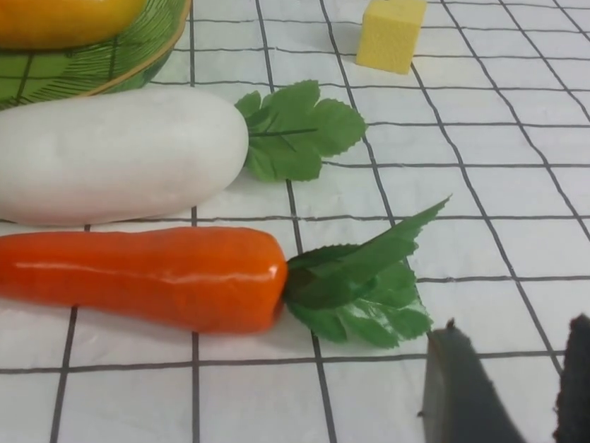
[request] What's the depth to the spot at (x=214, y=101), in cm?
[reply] 29.3 cm
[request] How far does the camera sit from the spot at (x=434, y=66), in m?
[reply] 0.437 m
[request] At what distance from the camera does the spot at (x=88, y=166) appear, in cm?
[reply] 26.7 cm
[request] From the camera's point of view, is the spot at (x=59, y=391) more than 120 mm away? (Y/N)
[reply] Y
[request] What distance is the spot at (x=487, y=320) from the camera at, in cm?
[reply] 28.3 cm
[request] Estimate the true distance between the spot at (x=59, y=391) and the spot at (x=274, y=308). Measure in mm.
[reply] 87 mm
